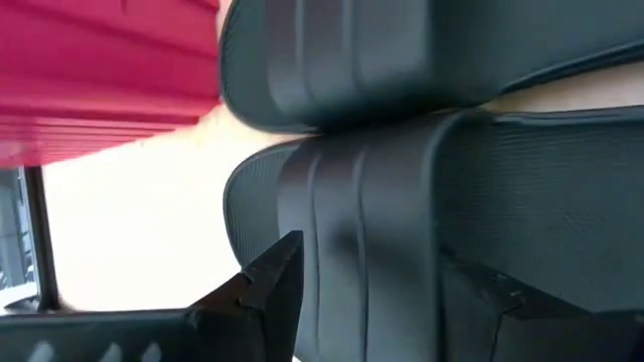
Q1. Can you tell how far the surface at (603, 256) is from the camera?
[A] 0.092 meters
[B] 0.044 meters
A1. A

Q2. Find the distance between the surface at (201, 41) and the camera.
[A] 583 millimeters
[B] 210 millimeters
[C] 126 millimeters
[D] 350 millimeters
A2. B

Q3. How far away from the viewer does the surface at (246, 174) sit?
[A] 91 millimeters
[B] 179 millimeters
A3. B

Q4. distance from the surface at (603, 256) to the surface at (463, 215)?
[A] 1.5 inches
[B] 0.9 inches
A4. A

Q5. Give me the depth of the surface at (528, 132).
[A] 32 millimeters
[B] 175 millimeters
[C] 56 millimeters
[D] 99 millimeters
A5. D

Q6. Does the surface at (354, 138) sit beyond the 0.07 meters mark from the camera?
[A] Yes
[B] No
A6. A

